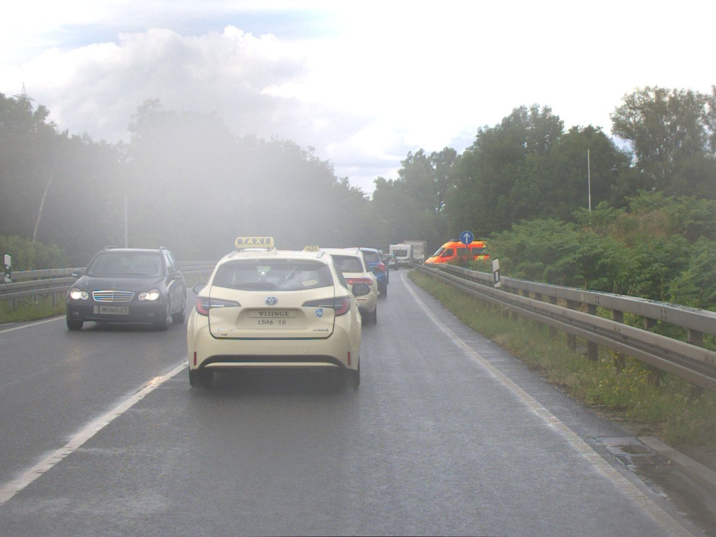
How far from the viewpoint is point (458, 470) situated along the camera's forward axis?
1060cm

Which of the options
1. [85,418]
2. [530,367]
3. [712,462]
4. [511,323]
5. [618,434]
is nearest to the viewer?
[712,462]

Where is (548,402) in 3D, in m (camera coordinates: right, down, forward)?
(1.83, 1.28, 14.71)

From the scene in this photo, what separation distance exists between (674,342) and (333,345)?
129 inches

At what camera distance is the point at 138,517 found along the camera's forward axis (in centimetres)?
865

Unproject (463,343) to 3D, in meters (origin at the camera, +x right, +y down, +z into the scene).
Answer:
(1.68, 1.18, 24.30)

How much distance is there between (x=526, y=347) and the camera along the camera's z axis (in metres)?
22.1

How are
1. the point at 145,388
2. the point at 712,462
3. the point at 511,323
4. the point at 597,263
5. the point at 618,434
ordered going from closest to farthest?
the point at 712,462, the point at 618,434, the point at 145,388, the point at 511,323, the point at 597,263

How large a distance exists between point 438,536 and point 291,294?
682 cm

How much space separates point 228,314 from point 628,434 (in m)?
4.19

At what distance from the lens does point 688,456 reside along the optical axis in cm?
1152

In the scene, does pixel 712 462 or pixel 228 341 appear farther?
pixel 228 341

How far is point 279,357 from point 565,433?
3.30m

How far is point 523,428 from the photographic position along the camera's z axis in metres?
13.0

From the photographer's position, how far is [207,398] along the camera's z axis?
48.9 ft

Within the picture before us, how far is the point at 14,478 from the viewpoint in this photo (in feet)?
33.0

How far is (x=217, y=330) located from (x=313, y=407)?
3.93 feet

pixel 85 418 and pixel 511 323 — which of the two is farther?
pixel 511 323

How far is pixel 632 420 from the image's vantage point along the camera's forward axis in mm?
13643

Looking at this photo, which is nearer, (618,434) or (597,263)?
(618,434)

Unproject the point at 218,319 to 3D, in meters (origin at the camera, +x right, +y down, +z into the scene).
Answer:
(-1.34, 0.49, 14.79)

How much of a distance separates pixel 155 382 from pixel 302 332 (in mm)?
2565

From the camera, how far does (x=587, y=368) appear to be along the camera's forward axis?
18.2 meters
